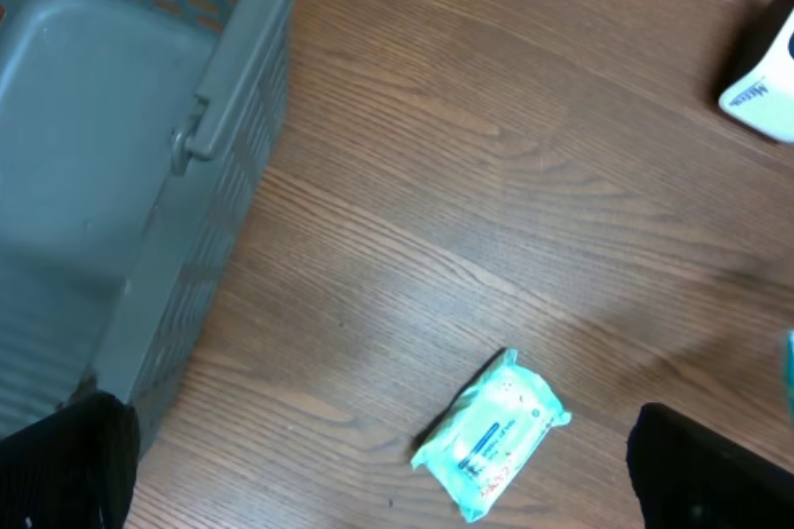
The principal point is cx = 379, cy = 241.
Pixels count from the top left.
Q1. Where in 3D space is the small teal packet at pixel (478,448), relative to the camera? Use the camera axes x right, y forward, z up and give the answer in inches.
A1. (3.1, 16.5, -6.5)

